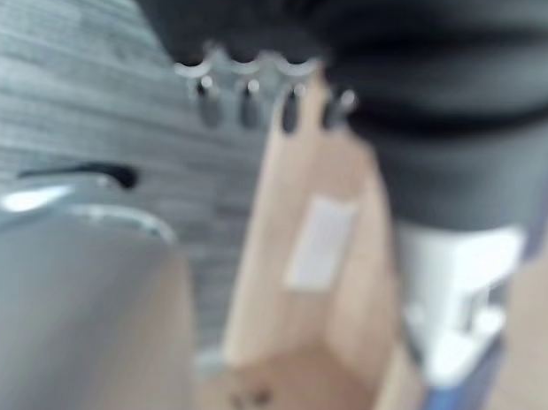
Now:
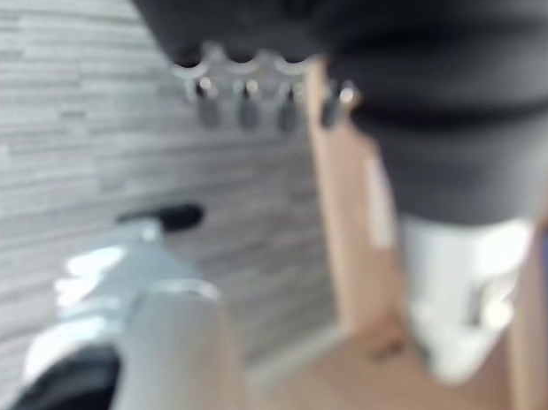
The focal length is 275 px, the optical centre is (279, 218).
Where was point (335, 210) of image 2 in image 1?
[260, 238]
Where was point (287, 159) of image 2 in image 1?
[228, 165]
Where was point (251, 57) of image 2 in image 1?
on the gripper
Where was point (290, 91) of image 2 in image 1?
on the gripper
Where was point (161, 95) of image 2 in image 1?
[87, 29]
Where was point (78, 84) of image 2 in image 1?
out of view
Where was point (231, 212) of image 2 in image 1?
[135, 202]
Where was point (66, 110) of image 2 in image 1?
out of view
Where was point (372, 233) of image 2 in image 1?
[289, 273]
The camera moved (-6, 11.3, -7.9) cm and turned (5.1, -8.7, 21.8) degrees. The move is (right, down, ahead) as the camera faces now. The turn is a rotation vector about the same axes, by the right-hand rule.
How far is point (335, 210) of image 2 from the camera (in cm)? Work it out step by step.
Match in image 1: (260, 238)
Lens distortion: small
Without the rotation = (260, 238) rotated by (-5.1, 8.7, -21.8) degrees = (314, 260)
Shift in y = 260 − 210 = 50 px
Pixels from centre = 260 − 218 = 42 px
Depth = (focal length × move down − pixels from centre × move ahead) / shift = (275 × 11.3 − 42 × (-7.9)) / 50 = (3107.5 − (-331.8)) / 50 = 3439.3 / 50 = 68.8 cm
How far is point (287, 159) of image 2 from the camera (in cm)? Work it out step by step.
Match in image 1: (228, 165)
Lens distortion: small
Without the rotation = (228, 165) rotated by (-5.1, 8.7, -21.8) degrees = (259, 205)
Shift in y = 205 − 159 = 46 px
Pixels from centre = 205 − 218 = -13 px
Depth = (focal length × move down − pixels from centre × move ahead) / shift = (275 × 11.3 − (-13) × (-7.9)) / 46 = (3107.5 − 102.7) / 46 = 3004.8 / 46 = 65.3 cm
